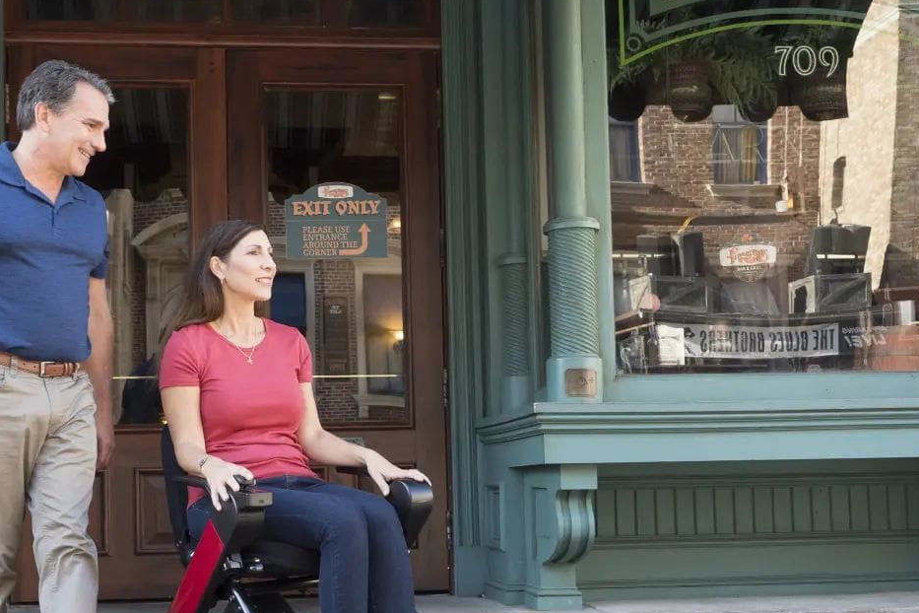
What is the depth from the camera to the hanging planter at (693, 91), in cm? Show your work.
Edge pixels: (691, 59), (691, 123)
Actual size parallel to the image plane ≈ 29.8 cm
Size in pixels = 123 - 59 = 64 px
Focal length ≈ 1320 px
Depth = focal length × actual size / size in pixels = 1320 × 29.8 / 64 = 614.6 cm
